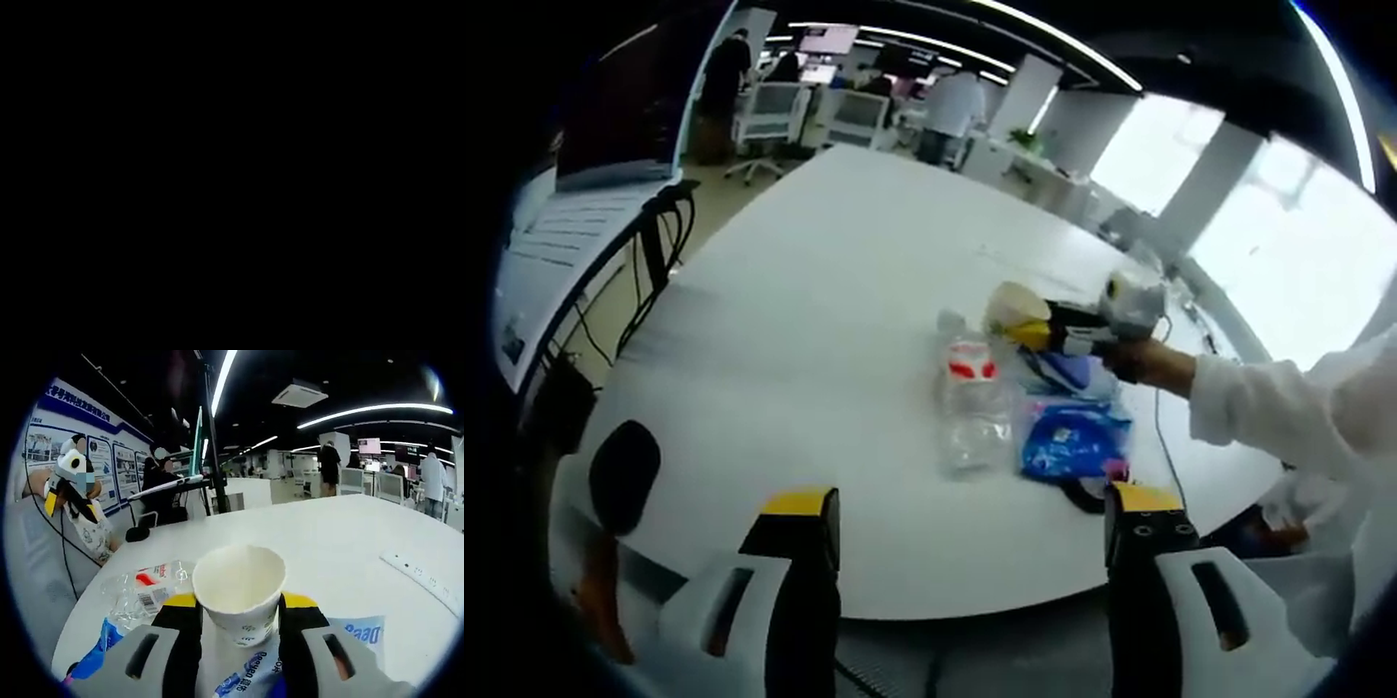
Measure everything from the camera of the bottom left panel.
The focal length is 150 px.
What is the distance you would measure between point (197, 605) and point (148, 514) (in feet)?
5.941

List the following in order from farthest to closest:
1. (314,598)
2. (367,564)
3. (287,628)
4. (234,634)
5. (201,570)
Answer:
(367,564) → (314,598) → (201,570) → (234,634) → (287,628)

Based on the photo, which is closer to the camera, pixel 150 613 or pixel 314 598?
pixel 150 613

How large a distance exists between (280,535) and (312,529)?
87 mm

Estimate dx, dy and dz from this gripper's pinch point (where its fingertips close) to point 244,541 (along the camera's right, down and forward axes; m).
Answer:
(0.001, -0.024, 0.199)

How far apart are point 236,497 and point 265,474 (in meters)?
3.555

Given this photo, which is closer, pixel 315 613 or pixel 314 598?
pixel 315 613

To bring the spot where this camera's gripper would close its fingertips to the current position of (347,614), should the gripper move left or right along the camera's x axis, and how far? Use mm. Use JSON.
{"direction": "right", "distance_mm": 107}

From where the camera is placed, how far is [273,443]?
4686 millimetres

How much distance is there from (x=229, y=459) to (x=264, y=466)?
1224 millimetres

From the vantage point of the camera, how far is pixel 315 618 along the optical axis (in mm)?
66

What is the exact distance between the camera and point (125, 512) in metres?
2.155

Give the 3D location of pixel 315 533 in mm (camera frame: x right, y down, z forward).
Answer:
(171, 15, 317)

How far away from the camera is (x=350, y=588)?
150mm

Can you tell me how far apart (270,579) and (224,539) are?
0.251 m

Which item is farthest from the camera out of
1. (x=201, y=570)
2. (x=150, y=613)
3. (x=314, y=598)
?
(x=314, y=598)

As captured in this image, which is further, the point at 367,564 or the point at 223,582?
the point at 367,564

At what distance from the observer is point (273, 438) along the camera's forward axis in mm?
4582

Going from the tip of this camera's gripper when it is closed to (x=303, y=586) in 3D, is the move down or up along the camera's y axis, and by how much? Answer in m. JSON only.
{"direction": "down", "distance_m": 0.022}

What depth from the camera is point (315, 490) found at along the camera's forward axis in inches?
143.25

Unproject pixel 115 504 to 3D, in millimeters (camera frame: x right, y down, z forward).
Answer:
(-1974, -359, 1852)

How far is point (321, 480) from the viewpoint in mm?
3070

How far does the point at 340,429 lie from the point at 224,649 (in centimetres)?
586.9

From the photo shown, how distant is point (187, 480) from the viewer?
0.434 metres

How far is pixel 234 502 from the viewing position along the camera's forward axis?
6.142 ft

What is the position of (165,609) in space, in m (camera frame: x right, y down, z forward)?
(-0.044, 0.049, 0.075)

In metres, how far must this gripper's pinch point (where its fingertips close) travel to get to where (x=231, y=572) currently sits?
0.029
